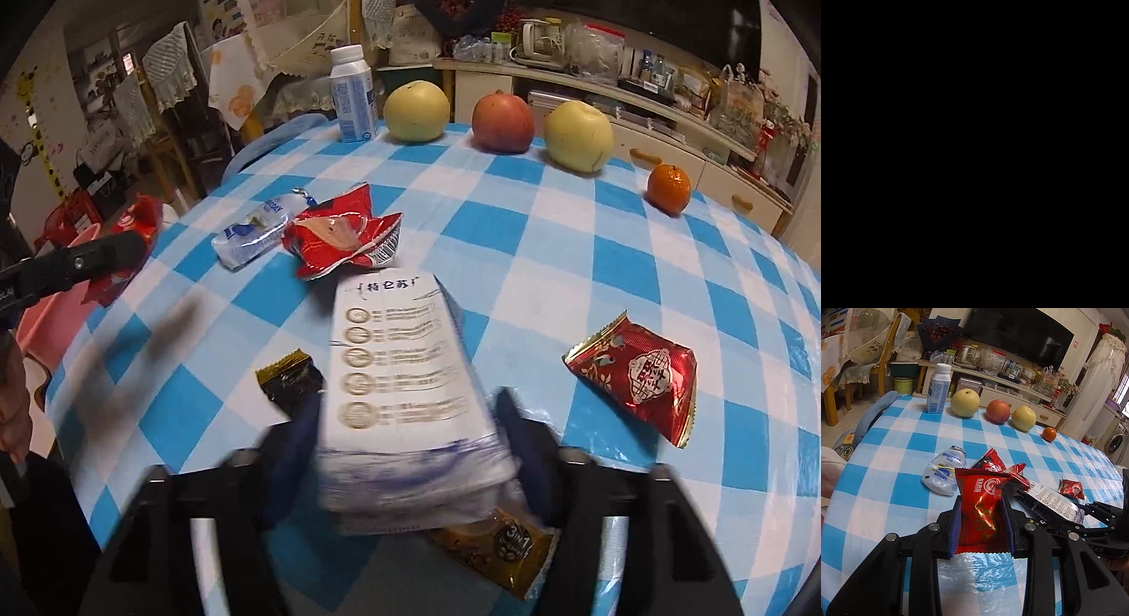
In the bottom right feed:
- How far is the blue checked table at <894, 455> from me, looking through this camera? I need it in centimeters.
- around 23.0 cm
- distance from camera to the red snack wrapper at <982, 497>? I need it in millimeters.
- around 103 mm
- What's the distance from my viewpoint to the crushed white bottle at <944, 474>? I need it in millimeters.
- around 213 mm
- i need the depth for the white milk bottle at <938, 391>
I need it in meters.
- around 0.325 m
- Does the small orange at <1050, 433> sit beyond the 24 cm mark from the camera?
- yes
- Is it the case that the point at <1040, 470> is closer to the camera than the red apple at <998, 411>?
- yes
